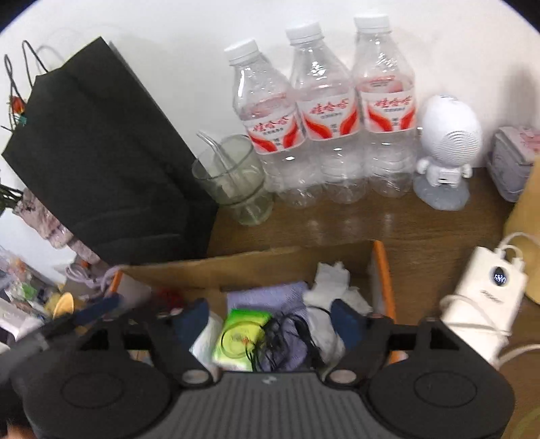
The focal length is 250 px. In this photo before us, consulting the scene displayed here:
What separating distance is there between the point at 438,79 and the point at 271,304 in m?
0.329

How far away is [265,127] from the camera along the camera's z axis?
238 millimetres

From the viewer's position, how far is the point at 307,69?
19.9cm

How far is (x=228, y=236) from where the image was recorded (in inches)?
14.45

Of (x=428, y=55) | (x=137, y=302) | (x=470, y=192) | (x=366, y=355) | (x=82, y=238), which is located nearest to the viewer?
(x=366, y=355)

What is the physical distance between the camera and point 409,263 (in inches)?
9.90

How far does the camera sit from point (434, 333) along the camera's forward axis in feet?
0.247

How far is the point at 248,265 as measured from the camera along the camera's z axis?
25.9 centimetres

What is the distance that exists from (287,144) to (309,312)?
0.172 meters

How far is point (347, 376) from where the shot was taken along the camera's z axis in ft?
0.184

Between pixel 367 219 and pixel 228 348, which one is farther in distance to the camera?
pixel 367 219

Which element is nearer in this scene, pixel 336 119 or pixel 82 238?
pixel 336 119

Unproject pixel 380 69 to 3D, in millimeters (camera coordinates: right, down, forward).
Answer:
(102, -162, 178)

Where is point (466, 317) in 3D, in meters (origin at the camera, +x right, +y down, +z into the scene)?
(0.170, 0.065, 0.163)

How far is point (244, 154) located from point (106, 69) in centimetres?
21.4

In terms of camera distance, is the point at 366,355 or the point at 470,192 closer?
the point at 366,355

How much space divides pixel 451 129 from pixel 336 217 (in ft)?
0.604

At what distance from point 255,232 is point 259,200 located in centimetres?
4.7

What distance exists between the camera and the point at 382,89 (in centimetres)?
18.8

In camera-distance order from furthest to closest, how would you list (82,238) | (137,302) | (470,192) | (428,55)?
(82,238), (137,302), (470,192), (428,55)

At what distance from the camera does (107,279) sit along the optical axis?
0.370 meters

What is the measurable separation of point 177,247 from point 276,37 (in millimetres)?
294

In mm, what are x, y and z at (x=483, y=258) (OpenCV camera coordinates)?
(204, 15, 178)
